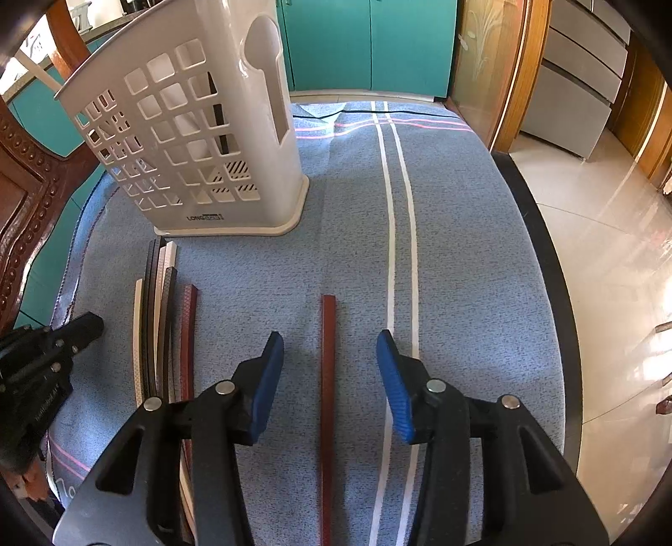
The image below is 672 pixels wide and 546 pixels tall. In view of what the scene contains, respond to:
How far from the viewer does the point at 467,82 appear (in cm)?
78.8

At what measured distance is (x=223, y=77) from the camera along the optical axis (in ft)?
0.247

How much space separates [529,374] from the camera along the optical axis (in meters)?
0.095

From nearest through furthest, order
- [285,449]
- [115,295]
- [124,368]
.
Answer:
[285,449], [124,368], [115,295]

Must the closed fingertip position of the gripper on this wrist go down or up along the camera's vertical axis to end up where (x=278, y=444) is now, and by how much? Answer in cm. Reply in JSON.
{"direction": "down", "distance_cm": 4.4}

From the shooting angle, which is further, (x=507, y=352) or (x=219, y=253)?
(x=219, y=253)

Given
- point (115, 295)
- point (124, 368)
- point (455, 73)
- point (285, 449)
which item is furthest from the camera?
point (455, 73)

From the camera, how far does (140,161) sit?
11.5 cm

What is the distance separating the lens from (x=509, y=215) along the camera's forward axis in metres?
0.143

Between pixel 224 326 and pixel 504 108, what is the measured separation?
0.935 metres

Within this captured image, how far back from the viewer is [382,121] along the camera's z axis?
20.7 cm

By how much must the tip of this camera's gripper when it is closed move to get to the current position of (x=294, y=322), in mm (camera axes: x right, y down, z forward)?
(-21, -11, 3)

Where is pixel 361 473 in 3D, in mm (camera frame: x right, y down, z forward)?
(14, 90, 90)

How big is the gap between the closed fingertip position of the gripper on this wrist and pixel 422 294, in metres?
0.053

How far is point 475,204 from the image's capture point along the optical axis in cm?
15.2

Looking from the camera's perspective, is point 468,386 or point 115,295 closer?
point 468,386

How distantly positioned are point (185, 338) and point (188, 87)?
13.1cm

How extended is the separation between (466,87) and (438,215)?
1.151 m

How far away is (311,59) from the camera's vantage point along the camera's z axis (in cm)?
96.9

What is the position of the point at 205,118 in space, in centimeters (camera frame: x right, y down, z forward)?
(-5.8, -7.1, 9.2)

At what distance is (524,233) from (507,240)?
0.054 feet

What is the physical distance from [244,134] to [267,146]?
15 millimetres

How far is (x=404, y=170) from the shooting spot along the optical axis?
0.567 ft

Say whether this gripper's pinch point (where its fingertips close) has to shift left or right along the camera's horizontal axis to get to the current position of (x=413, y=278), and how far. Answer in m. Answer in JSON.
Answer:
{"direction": "right", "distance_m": 0.043}

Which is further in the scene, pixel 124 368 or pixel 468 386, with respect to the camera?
pixel 124 368

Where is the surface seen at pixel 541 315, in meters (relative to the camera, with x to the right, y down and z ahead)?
(0.117, 0.024, 0.108)

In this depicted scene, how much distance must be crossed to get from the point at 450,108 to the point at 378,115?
3.957 ft
